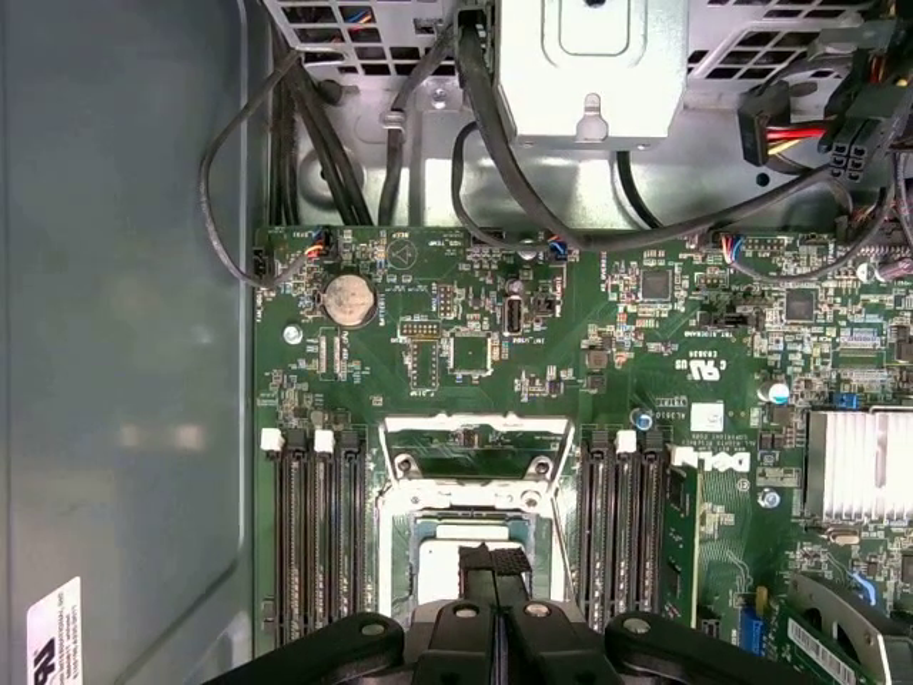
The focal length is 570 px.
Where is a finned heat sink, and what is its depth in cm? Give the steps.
Pixel: (863, 464)
Endpoints: (858, 411), (858, 518)
Size in the image = 518 - 411 = 107 px
Actual size ≈ 4.2 cm
Distance = focal length × actual size / size in the image = 570 × 4.2 / 107 = 22.4 cm
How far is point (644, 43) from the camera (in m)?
0.14
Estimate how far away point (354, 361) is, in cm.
23.0
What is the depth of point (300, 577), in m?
0.23
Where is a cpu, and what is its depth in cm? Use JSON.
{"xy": [441, 564], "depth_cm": 22.3}
